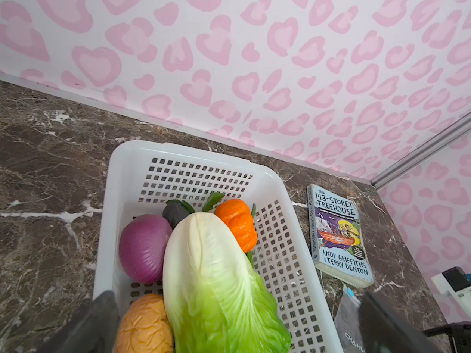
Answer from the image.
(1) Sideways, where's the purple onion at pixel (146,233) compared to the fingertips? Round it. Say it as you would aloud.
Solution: ten centimetres to the left
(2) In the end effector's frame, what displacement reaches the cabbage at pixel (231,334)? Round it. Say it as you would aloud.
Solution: zero centimetres to the left; fifteen centimetres down; eight centimetres forward
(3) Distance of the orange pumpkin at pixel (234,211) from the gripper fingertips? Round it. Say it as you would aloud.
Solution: twenty-seven centimetres
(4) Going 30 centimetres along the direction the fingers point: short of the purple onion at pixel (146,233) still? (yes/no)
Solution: no
